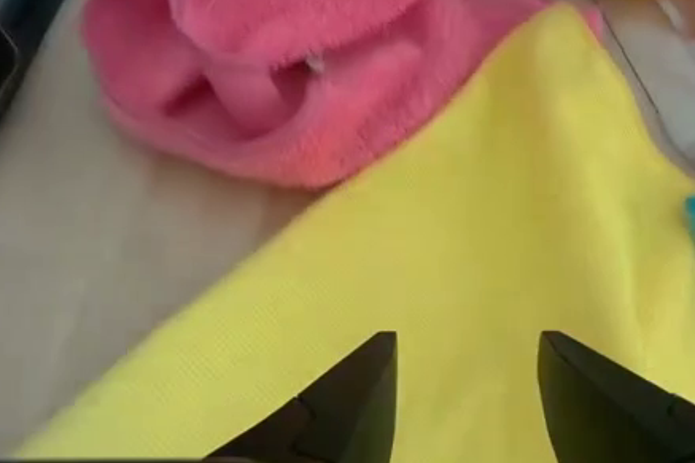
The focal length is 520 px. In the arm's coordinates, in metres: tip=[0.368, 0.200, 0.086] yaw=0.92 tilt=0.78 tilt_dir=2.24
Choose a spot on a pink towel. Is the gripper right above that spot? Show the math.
Pink towel: at (277, 73)
Where the gripper would land: (395, 402)
Error right in the image: about -0.056 m
Error up in the image: about 0.121 m
Image right, in the arm's axes = (cos(yaw), sin(yaw)) = (cos(0.92), sin(0.92)) = (0.606, 0.796)
Image up, in the arm's axes = (-sin(yaw), cos(yaw)) = (-0.796, 0.606)
Move = error right * image right + error up * image up = -0.056 * (0.606, 0.796) + 0.121 * (-0.796, 0.606) = (-0.130, 0.029) m
New position = tip + move = (0.368, 0.200) + (-0.130, 0.029) = (0.238, 0.229) m
Distance to move = sqrt((-0.130)^2 + 0.029^2) = 0.133 m
Lined up (within 0.02 m)? 0.133 >= 0.02, so no
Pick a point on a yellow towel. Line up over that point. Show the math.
Yellow towel: at (506, 234)
Where the gripper would land: (395, 402)
Error right in the image: about 0.045 m
Error up in the image: about 0.071 m
Image right, in the arm's axes = (cos(yaw), sin(yaw)) = (cos(0.92), sin(0.92)) = (0.606, 0.796)
Image up, in the arm's axes = (-sin(yaw), cos(yaw)) = (-0.796, 0.606)
Move = error right * image right + error up * image up = 0.045 * (0.606, 0.796) + 0.071 * (-0.796, 0.606) = (-0.029, 0.079) m
New position = tip + move = (0.368, 0.200) + (-0.029, 0.079) = (0.339, 0.279) m
Distance to move = sqrt((-0.029)^2 + 0.079^2) = 0.084 m
Lined up before moving (within 0.02 m)? 0.084 >= 0.02, so no
